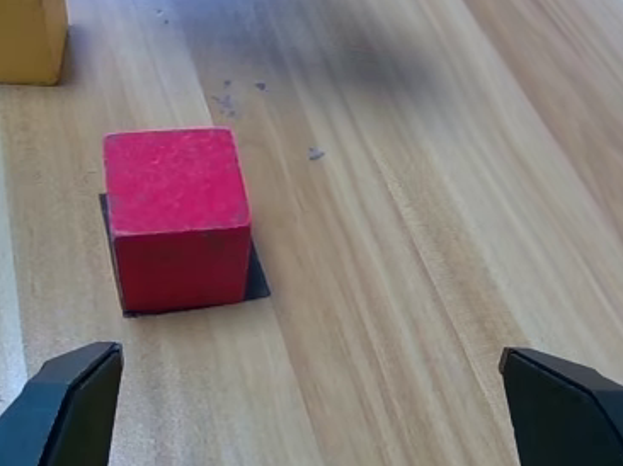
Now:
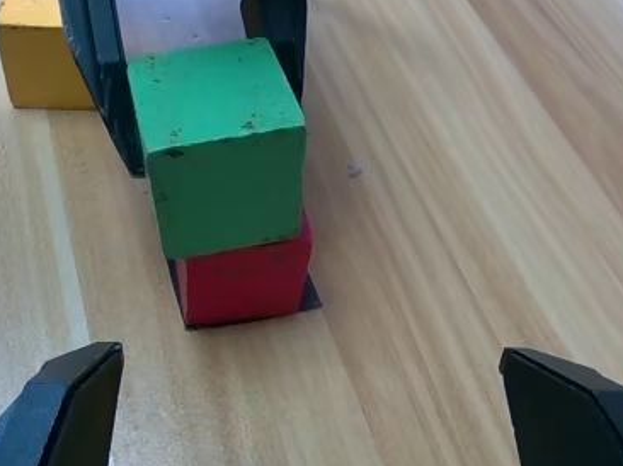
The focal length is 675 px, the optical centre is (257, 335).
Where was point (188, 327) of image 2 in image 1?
[125, 313]
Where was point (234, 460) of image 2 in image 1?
[164, 455]
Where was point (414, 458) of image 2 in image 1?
[357, 457]
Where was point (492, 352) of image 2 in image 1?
[450, 347]
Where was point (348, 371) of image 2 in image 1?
[293, 364]
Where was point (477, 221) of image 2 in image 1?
[443, 209]
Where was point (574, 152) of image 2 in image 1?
[551, 138]
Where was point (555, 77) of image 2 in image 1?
[537, 60]
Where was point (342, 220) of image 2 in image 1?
[299, 204]
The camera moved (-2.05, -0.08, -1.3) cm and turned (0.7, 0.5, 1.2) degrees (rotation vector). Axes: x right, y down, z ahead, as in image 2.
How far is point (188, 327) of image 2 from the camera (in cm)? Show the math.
Match in image 1: (125, 313)
Lens distortion: small
Corrected for the turn = (125, 313) rotated by (-0.7, -0.5, -1.2) degrees = (119, 324)
Parallax in x = 119 − 188 = -69 px
Pixels from centre = 119 − 257 = -138 px
Depth = (focal length × move right − pixels from centre × move ahead) ÷ parallax = (675 × (-2.05) − (-138) × (-1.3)) ÷ (-69) = (-1383.75 − 179.4) ÷ (-69) = -1563.15 ÷ (-69) = 22.7 cm
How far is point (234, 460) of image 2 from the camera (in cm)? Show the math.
Match in image 1: (164, 455)
Lens distortion: small
Corrected for the turn = (164, 455) rotated by (-0.7, -0.5, -1.2) degrees = (160, 466)
Parallax in x = 160 − 234 = -74 px
Pixels from centre = 160 − 257 = -97 px
Depth = (focal length × move right − pixels from centre × move ahead) ÷ parallax = (675 × (-2.05) − (-97) × (-1.3)) ÷ (-74) = (-1383.75 − 126.1) ÷ (-74) = -1509.85 ÷ (-74) = 20.4 cm
